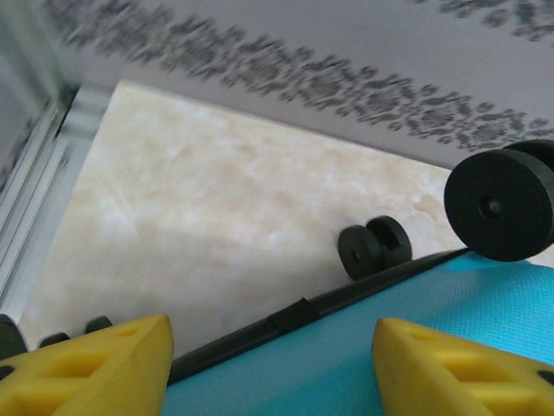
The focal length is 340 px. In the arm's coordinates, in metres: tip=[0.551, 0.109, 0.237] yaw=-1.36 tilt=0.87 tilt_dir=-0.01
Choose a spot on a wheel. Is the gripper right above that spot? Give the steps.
Wheel: pixel (499, 192)
Going straight down, the gripper lands at: (210, 344)
Gap right in the picture ≈ 0.116 m
Gap up in the picture ≈ 0.066 m
Picture right, in the arm's axes = (cos(yaw), sin(yaw)) = (cos(-1.36), sin(-1.36)) = (0.209, -0.978)
Picture up, in the arm's axes = (-sin(yaw), cos(yaw)) = (0.978, 0.209)
Move = gap right × picture right + gap up × picture up = 0.116 × (0.209, -0.978) + 0.066 × (0.978, 0.209) = (0.089, -0.100) m
Goal = tip + move = (0.551, 0.109) + (0.089, -0.100) = (0.640, 0.009) m
Distance to move = √(0.089² + (-0.100)²) = 0.134 m
Lined up (within 0.02 m)? 0.134 ≥ 0.02, so no
